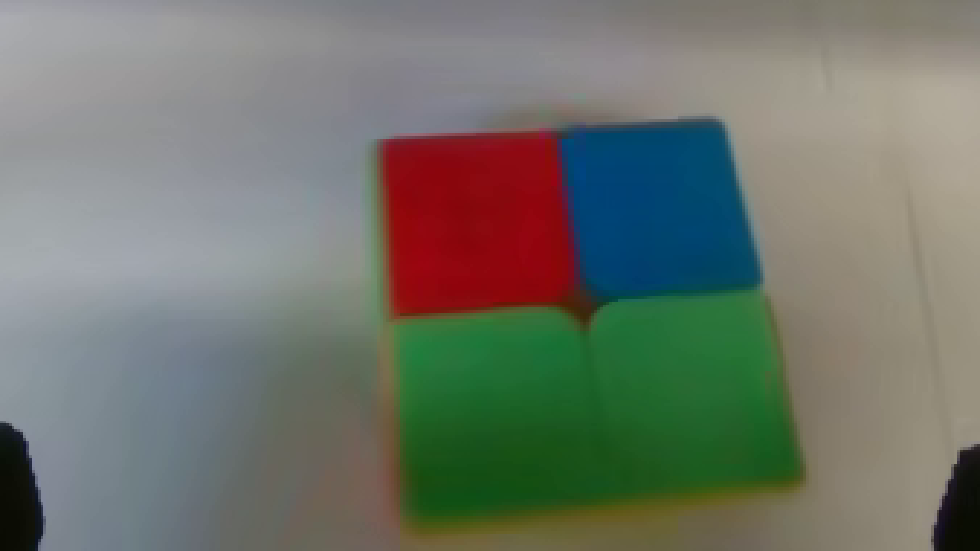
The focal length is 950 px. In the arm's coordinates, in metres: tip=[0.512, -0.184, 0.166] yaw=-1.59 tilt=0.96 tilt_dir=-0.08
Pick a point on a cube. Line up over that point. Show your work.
Cube: pixel (581, 320)
Where the gripper would land: (474, 478)
Gap right in the image ≈ 0.014 m
Gap up in the image ≈ 0.020 m
Image right, in the arm's axes = (cos(yaw), sin(yaw)) = (cos(-1.59), sin(-1.59)) = (-0.019, -1.000)
Image up, in the arm's axes = (-sin(yaw), cos(yaw)) = (1.000, -0.019)
Move = gap right * image right + gap up * image up = 0.014 * (-0.019, -1.000) + 0.020 * (1.000, -0.019) = (0.020, -0.014) m
New position = tip + move = (0.512, -0.184) + (0.020, -0.014) = (0.532, -0.198) m
Length of the move = sqrt(0.020^2 + (-0.014)^2) = 0.024 m
Lined up before moving (within 0.02 m)? 0.024 >= 0.02, so no
